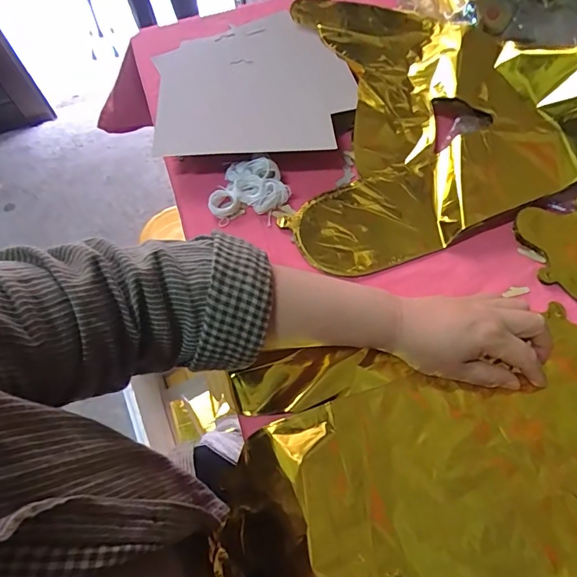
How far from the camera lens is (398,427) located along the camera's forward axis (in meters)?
0.34

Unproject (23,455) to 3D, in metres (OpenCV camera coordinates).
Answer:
(-0.128, 0.081, 0.206)

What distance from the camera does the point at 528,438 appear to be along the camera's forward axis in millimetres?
342

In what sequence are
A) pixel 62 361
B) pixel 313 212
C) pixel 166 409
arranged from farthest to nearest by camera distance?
pixel 166 409 > pixel 313 212 > pixel 62 361

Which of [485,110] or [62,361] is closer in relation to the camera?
[62,361]

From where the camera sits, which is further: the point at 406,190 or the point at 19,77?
the point at 19,77

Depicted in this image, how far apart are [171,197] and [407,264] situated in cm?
127.9

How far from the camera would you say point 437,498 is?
314 mm

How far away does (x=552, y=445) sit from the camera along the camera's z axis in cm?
33.9

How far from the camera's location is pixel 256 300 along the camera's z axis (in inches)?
12.40

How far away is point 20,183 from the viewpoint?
5.117 ft

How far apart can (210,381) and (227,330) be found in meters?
0.70

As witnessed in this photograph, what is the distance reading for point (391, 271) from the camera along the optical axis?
0.42m

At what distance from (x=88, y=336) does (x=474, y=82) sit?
1.568 ft

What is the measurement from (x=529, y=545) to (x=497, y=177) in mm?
330

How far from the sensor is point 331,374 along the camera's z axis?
14.14 inches

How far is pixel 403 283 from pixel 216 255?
189 millimetres

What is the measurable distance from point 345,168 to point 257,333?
0.823 feet

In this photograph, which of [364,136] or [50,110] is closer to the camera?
[364,136]

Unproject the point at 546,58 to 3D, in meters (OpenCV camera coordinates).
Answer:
(0.281, -0.250, 0.461)

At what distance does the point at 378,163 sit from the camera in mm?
475

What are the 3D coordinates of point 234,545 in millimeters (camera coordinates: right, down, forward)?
(-42, 197, 326)

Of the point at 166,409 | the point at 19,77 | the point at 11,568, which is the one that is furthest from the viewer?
the point at 19,77
